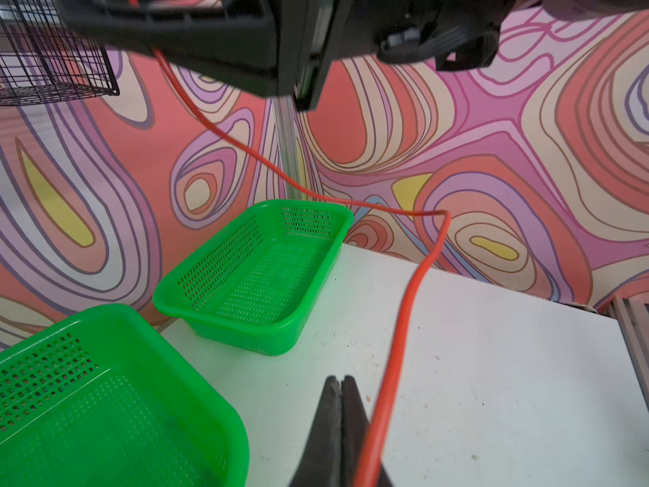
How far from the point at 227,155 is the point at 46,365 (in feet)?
1.42

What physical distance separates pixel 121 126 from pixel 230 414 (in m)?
0.43

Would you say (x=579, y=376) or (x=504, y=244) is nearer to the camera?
(x=579, y=376)

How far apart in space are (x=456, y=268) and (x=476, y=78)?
37.6 cm

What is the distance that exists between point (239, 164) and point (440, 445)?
0.61 meters

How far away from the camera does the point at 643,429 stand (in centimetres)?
31.6

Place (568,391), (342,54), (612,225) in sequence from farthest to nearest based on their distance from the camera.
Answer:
(612,225) → (568,391) → (342,54)

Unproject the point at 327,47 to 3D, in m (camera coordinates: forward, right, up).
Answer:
(0.119, 0.001, 0.081)

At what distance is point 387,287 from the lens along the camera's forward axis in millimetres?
554

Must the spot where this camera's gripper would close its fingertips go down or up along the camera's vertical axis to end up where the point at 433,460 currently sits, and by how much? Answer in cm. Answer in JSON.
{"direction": "down", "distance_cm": 18.9}

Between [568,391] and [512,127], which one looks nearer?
[568,391]

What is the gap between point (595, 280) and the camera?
0.49 meters

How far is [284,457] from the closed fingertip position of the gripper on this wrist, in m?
0.31

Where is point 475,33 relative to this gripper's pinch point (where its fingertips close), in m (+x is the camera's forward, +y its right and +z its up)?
(0.052, 0.080, 0.160)

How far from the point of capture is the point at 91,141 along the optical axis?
41.4 cm

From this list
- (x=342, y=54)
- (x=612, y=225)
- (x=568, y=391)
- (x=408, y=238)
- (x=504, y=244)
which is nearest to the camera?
(x=342, y=54)

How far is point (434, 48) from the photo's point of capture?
14.7cm

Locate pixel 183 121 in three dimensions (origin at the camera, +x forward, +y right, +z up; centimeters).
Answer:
(51.2, -25.9, 21.0)

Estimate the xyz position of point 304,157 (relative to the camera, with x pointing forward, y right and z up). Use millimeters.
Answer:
(726, -50, 215)

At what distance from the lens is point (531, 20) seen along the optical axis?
0.38m

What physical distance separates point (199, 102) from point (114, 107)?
0.470 feet

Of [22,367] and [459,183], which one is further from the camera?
[459,183]

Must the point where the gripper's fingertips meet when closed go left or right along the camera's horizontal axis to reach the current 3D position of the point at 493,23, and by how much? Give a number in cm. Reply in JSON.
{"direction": "right", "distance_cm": 9.1}

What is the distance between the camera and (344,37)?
0.390 ft

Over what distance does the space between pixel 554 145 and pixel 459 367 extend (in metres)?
0.37

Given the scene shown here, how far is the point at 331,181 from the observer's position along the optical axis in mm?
714

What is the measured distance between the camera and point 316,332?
18.80 inches
